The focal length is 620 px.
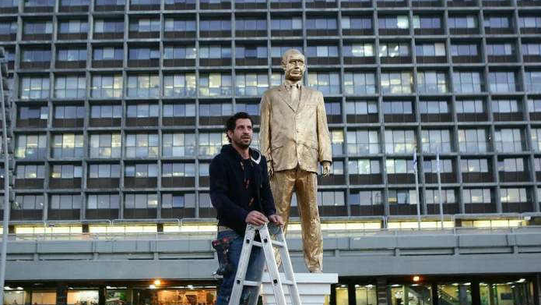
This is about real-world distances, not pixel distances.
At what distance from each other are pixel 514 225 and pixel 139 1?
157 ft

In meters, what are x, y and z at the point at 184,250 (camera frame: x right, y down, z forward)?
(-5.41, 6.14, 38.64)

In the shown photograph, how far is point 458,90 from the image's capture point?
69293 mm

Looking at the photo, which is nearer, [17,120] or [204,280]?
[204,280]

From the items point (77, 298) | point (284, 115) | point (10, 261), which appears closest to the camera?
point (284, 115)

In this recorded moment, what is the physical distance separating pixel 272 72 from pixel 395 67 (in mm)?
13391

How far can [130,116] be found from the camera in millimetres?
67145

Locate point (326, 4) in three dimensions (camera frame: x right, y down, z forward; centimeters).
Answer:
(627, -1661, 7103)

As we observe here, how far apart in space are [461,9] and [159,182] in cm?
3809

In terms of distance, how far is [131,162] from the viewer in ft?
216

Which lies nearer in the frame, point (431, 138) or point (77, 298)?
point (77, 298)

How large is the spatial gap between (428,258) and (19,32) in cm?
5137

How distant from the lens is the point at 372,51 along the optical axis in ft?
229

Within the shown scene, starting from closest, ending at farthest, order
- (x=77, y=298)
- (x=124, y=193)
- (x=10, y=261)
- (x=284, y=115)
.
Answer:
(x=284, y=115)
(x=10, y=261)
(x=77, y=298)
(x=124, y=193)

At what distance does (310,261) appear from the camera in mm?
9186

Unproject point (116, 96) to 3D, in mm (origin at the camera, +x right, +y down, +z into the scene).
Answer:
(-16732, -6084, 67219)

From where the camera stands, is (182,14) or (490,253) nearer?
(490,253)

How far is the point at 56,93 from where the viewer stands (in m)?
67.1

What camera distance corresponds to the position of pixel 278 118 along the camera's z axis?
30.1ft

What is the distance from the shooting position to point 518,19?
70.7 metres

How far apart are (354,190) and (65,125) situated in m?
31.6

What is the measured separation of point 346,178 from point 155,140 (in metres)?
20.9

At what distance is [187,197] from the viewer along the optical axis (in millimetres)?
65304
